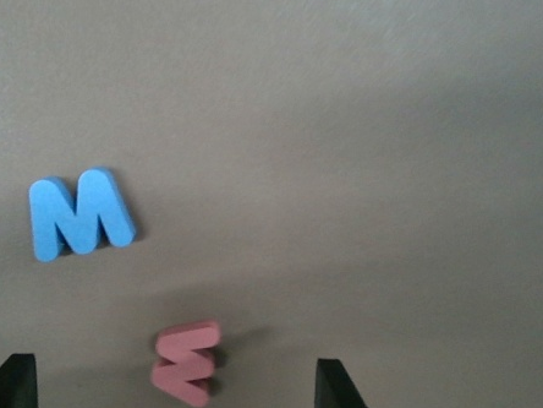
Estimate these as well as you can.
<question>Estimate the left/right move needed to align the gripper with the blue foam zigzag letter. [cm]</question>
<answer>Around 3.6 cm left.</answer>
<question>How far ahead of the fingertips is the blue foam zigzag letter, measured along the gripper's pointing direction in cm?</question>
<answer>1.7 cm ahead.</answer>
